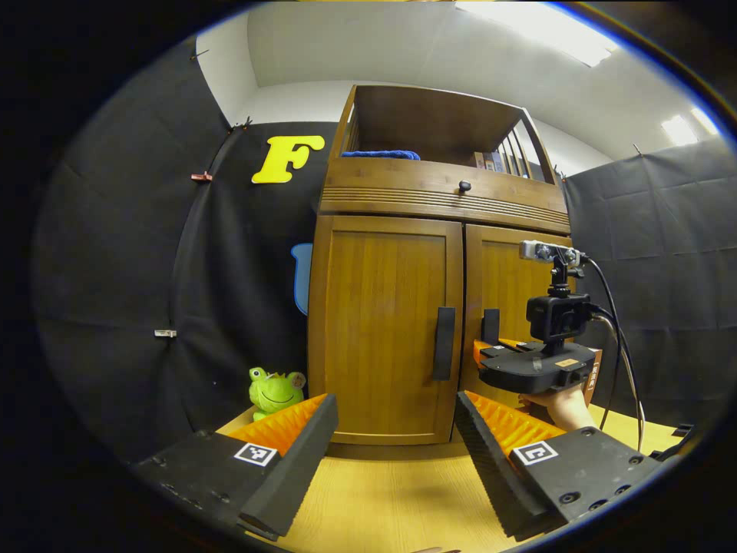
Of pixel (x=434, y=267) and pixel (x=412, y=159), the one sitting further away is pixel (x=412, y=159).
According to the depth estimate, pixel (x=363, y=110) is 73.0 cm from the camera.
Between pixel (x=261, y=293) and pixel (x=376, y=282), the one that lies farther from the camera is pixel (x=261, y=293).
